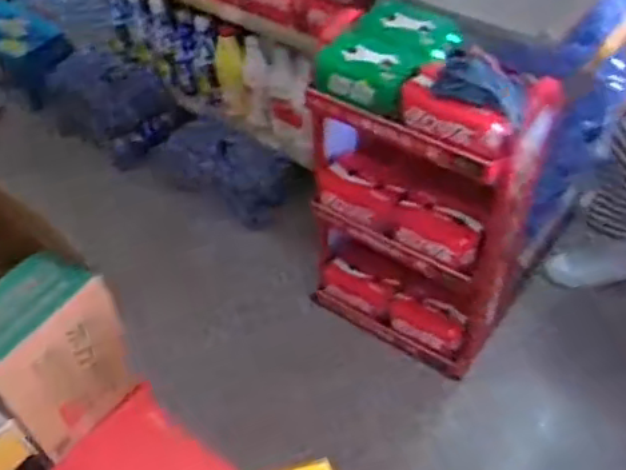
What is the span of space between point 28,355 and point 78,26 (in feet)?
5.605

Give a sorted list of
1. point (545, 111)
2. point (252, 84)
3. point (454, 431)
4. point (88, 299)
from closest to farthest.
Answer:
point (88, 299)
point (545, 111)
point (454, 431)
point (252, 84)

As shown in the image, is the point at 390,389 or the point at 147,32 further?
the point at 147,32

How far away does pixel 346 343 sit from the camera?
6.820 ft

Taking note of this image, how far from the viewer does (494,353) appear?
224.4 cm

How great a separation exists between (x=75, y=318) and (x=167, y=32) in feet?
4.684

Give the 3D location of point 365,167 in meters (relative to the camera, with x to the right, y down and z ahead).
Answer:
(0.119, -0.154, 1.751)

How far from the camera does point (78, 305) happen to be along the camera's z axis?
3.479 ft

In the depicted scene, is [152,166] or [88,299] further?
[152,166]

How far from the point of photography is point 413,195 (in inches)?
64.63

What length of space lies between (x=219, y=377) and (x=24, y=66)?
1315 millimetres

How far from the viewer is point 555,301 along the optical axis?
7.028ft

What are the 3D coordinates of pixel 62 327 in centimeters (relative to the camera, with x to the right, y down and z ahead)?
(-34.6, 12.8, 105.7)

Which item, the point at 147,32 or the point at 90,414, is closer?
the point at 90,414

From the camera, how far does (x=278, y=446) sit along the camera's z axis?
2.300m

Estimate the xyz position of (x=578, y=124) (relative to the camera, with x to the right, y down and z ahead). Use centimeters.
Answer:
(60.9, -25.2, 175.9)

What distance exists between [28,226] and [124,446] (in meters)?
0.372

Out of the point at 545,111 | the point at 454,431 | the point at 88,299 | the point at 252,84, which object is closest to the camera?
the point at 88,299

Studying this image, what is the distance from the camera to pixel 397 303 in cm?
185.6

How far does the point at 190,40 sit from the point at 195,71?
0.304 feet

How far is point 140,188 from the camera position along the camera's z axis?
2.324 metres

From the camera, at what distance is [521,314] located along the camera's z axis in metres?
2.179

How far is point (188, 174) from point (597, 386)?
1312 millimetres
